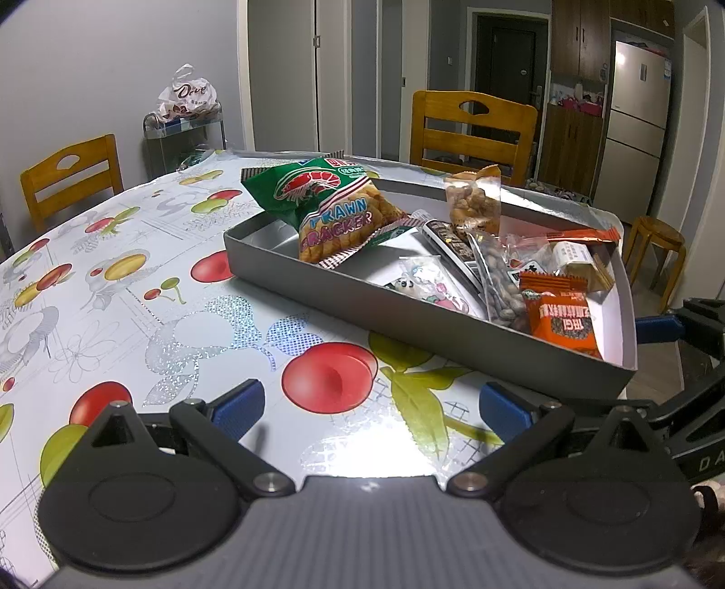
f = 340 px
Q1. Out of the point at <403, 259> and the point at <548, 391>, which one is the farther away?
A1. The point at <403, 259>.

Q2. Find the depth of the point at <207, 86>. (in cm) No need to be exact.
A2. About 109 centimeters.

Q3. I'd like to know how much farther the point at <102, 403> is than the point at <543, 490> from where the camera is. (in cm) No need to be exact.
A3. About 11 centimeters.

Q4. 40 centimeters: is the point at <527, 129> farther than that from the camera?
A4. Yes.

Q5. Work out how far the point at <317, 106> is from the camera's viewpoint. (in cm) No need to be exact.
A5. About 220 centimeters.

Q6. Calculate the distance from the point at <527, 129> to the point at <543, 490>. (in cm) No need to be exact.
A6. About 110 centimeters.

